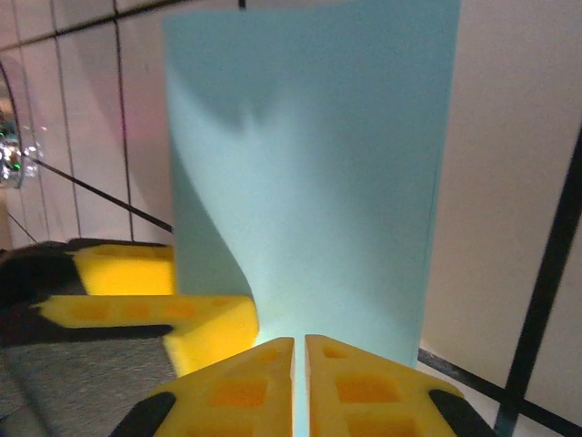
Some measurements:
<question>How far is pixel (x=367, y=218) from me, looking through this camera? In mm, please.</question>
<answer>roughly 100 millimeters</answer>
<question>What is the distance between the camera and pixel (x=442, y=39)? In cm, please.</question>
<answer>roughly 7.8 centimeters</answer>
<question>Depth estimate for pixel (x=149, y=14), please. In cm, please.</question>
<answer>roughly 15.8 centimeters</answer>
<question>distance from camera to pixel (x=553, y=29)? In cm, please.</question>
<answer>roughly 6.5 centimeters</answer>
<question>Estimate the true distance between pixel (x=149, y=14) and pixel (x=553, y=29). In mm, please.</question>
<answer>roughly 155 millimeters</answer>
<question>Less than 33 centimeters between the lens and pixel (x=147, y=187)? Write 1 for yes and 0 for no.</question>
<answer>1</answer>
